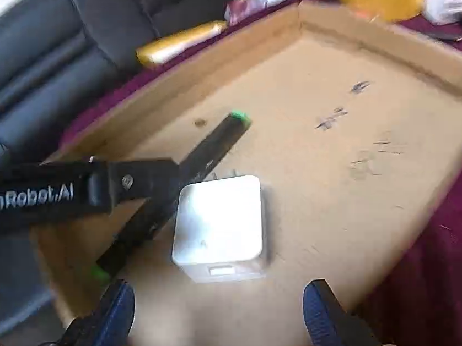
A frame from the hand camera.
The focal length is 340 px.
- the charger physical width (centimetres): 4.7
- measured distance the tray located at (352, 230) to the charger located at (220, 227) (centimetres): 7.2
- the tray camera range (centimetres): 17.2
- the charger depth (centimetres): 16.6
